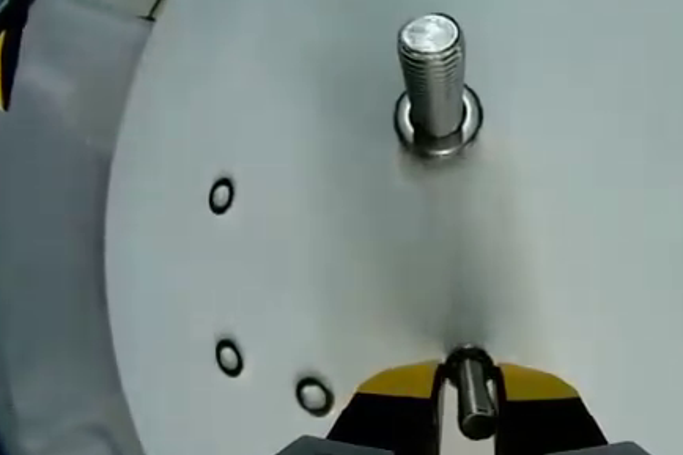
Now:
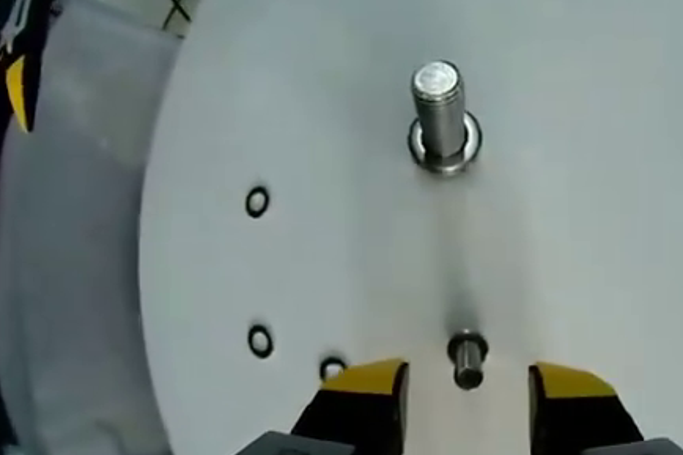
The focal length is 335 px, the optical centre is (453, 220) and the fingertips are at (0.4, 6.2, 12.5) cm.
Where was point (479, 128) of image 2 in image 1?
[479, 105]
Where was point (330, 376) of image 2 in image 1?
[309, 397]
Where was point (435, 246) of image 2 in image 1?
[426, 245]
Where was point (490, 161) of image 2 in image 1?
[491, 143]
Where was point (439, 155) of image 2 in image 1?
[433, 135]
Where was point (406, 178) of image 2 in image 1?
[393, 165]
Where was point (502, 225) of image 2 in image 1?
[507, 219]
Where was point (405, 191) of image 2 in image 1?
[391, 180]
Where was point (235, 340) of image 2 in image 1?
[203, 356]
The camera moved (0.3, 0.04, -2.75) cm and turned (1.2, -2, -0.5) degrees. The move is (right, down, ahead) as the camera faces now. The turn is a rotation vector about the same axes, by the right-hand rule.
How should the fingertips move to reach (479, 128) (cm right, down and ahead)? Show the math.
Match in image 1: (479, 105)
Lens distortion: too large to triangulate
Depth ≈ 16.3 cm
Right of the camera = (x − centre x) × depth / focal length = (479 − 453) × 16.3 / 335 = 1.3 cm
Down from the camera = (y − centre y) × depth / focal length = (128 − 220) × 16.3 / 335 = -4.5 cm
Offset = (right, down, depth) − fingertips = (1.3, -4.5, 16.3) − (0.4, 6.2, 12.5) = (0.9, -10.7, 3.8) cm
Between the fingers? no
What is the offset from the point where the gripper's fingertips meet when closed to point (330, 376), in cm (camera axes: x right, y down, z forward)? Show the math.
Match in image 1: (309, 397)
Lens distortion: too large to triangulate
Depth ≈ 15.1 cm
Right of the camera ≈ -6.3 cm
Down from the camera ≈ 8.0 cm
Offset = (right, down, depth) − fingertips = (-6.3, 8.0, 15.1) − (0.4, 6.2, 12.5) = (-6.7, 1.8, 2.6) cm
Between the fingers? no
